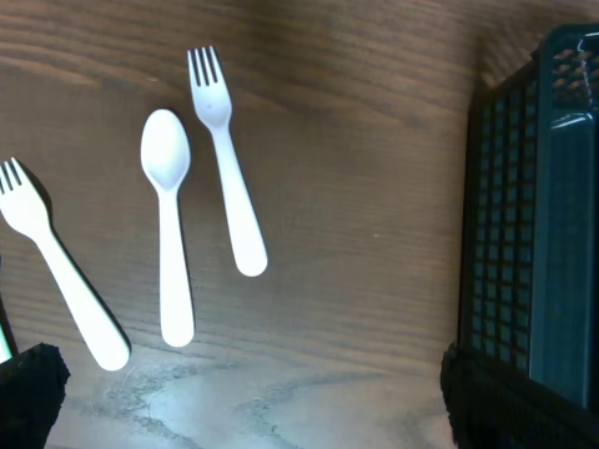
Measuring x from the photo's centre, increasing to the left, is the black basket located at (529, 318)'s horizontal error positive or negative? Answer: negative
To move the black basket located at (529, 318) off the picture by the shortest route, should it be slid right or left? Answer: right
